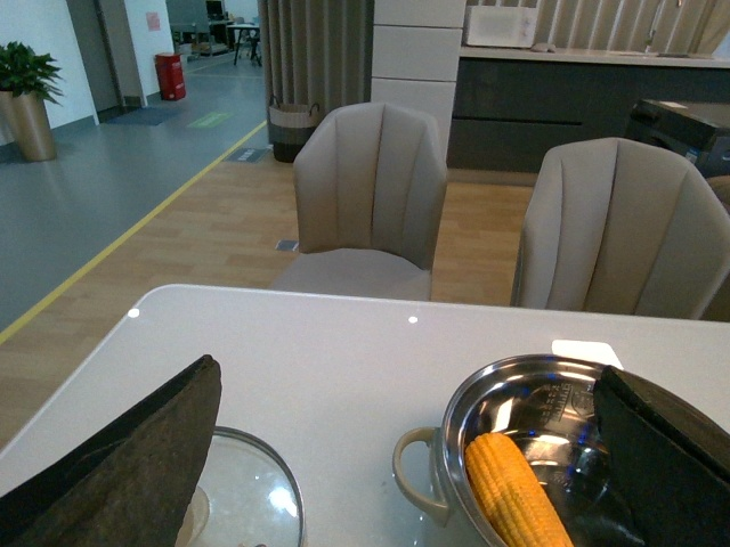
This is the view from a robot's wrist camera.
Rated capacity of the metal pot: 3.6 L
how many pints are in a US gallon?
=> 8 pints
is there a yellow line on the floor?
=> Yes, there is.
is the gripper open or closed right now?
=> The gripper is open, with its two fingers wide apart.
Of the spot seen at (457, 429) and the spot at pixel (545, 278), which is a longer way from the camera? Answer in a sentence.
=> The spot at pixel (545, 278), it's more distant.
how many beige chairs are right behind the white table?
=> There are two beige chairs right behind the table.
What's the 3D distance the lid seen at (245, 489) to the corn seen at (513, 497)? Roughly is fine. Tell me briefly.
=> Straight line: 26 cm.
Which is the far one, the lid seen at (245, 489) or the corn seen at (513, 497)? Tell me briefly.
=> Probably the lid.
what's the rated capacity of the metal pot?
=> The metal pot's rated capacity is 3.6 L.
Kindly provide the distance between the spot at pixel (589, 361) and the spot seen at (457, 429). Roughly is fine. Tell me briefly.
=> About 16 cm apart.
